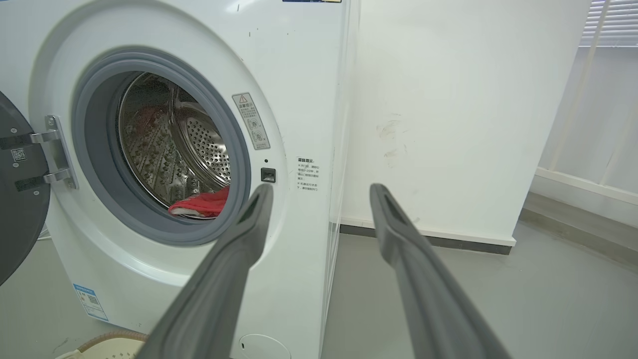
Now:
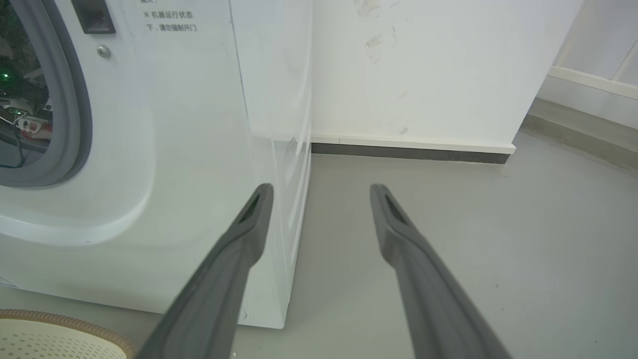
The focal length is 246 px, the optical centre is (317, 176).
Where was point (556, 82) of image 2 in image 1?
[550, 182]
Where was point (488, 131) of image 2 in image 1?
[489, 225]
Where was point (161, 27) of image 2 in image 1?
[303, 188]
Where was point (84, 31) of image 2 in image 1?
[261, 180]
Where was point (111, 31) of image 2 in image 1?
[274, 181]
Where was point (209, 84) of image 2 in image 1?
[316, 209]
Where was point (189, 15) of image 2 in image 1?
[316, 185]
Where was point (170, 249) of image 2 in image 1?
[257, 295]
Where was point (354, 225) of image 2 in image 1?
[374, 299]
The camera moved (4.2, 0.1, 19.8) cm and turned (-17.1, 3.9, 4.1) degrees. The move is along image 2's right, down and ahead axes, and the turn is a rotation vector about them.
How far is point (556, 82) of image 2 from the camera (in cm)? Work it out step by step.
In image 1: (550, 182)
Lens distortion: too large to triangulate
Estimated depth ≈ 111.4 cm
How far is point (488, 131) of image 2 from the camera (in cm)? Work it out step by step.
In image 1: (489, 225)
Lens distortion: small
Corrected for the turn = (489, 225) rotated by (17.1, -3.9, -4.1) degrees = (464, 139)
Shift in x = 464 - 488 = -24 px
Pixels from centre = 464 - 317 = 147 px
Depth = (focal length × move right - pixels from centre × move ahead) / shift = (246 × 4.2 - 147 × 19.8) / (-24) = (1033.2 - 2910.6) / (-24) = -1877.4 / (-24) = 78.2 cm
